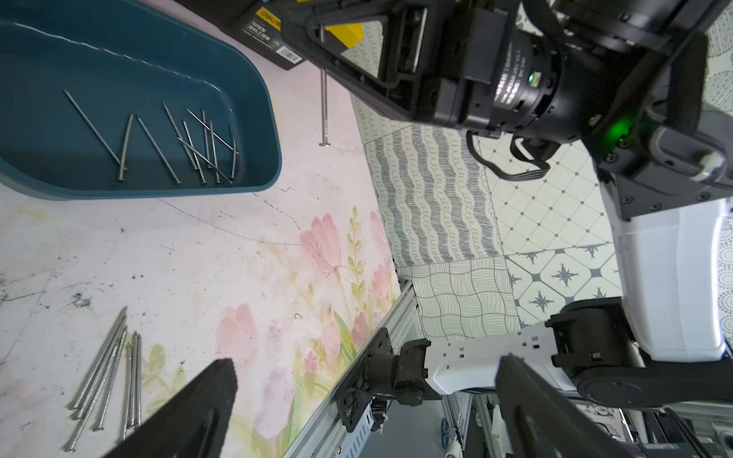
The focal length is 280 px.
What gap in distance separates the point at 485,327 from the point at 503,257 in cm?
19.7

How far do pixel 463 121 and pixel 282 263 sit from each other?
355mm

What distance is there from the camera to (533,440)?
0.083 meters

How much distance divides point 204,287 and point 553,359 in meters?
0.409

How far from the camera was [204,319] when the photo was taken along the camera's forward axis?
317 mm

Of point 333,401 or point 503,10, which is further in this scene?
point 333,401

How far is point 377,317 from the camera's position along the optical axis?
25.03 inches

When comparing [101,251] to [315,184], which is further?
[315,184]

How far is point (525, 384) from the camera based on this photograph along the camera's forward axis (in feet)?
0.277

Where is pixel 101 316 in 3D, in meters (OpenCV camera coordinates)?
(-0.230, 0.071, 0.243)

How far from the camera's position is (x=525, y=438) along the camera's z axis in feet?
0.281

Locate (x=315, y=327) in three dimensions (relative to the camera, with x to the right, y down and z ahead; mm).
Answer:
(-85, 151, 465)

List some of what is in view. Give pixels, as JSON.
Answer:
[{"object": "single nail", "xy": [323, 108]}]

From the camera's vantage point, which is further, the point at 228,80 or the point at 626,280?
the point at 228,80

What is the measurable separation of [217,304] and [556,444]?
344mm

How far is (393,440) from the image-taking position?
605mm

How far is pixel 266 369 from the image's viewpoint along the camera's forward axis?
374 mm

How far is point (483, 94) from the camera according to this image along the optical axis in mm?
128
